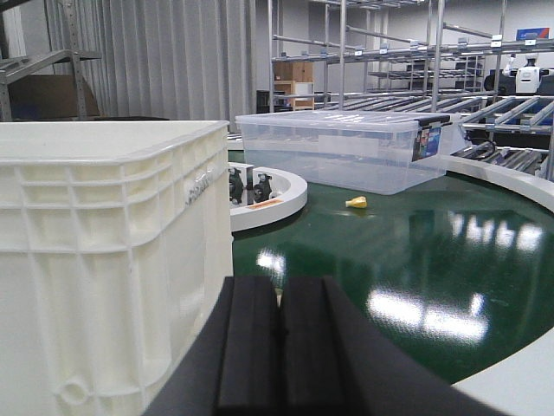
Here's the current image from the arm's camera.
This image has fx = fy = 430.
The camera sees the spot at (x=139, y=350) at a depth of twenty-seven centimetres.
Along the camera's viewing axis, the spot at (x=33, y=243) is twenty-four centimetres out.
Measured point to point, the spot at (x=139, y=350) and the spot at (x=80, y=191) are ten centimetres apart.
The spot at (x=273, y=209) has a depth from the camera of eighty-seven centimetres.
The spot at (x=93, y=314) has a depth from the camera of twenty-five centimetres.
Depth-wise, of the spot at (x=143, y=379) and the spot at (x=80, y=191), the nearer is the spot at (x=80, y=191).
